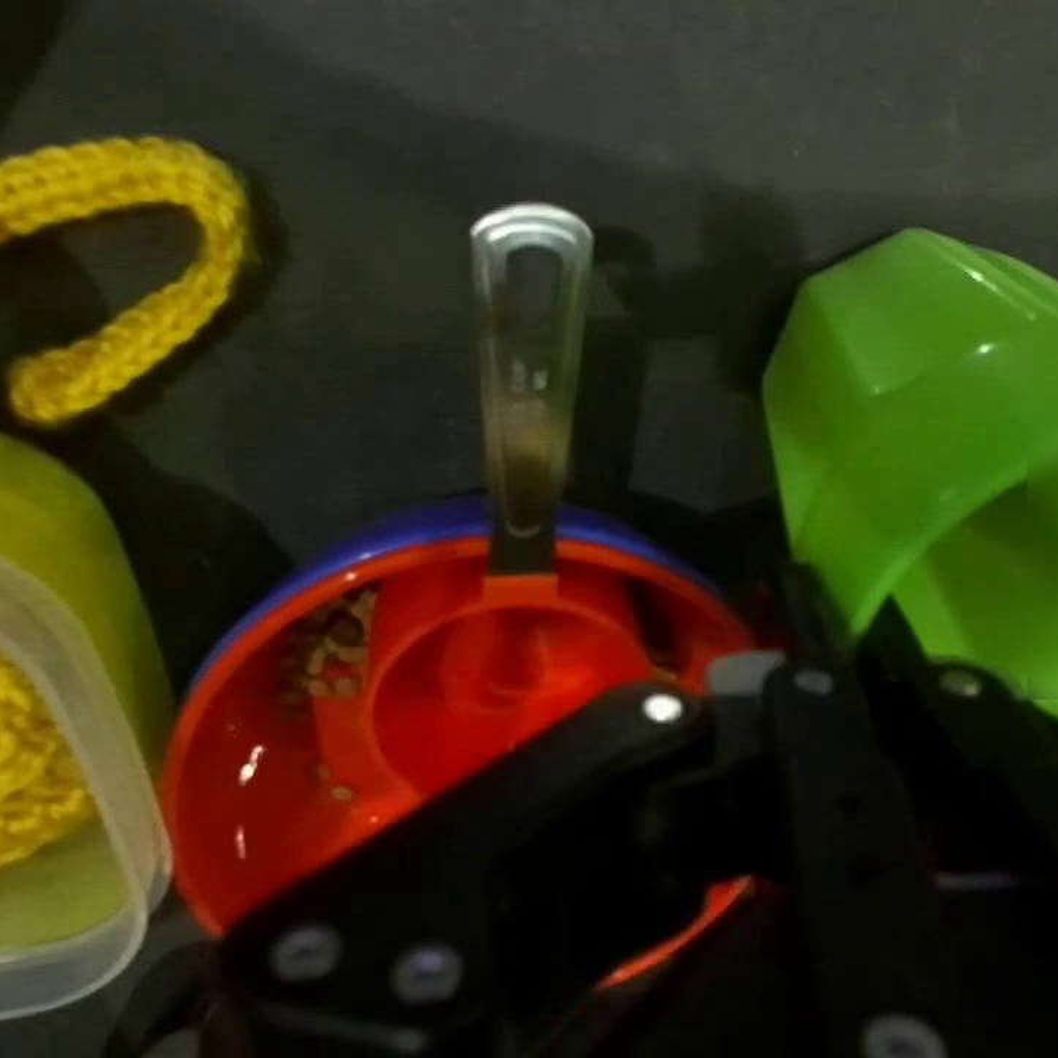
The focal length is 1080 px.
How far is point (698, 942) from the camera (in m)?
0.09
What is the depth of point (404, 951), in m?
0.09
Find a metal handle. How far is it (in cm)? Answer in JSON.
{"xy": [532, 240], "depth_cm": 17.7}
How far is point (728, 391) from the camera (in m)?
0.25
